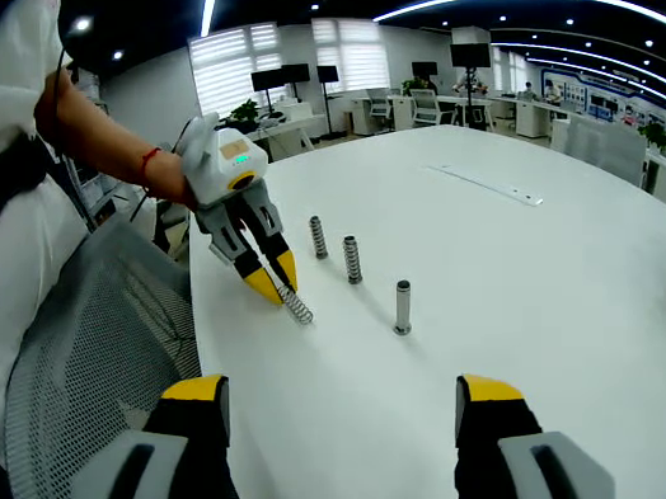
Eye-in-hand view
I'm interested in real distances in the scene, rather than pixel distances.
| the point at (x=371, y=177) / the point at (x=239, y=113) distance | 2.98 meters |
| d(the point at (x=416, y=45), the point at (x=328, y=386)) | 6.90 meters |
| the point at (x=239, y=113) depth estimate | 2.86 meters |
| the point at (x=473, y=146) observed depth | 0.78 meters |
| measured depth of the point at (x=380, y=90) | 4.19 meters |
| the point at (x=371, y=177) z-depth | 0.61 meters |
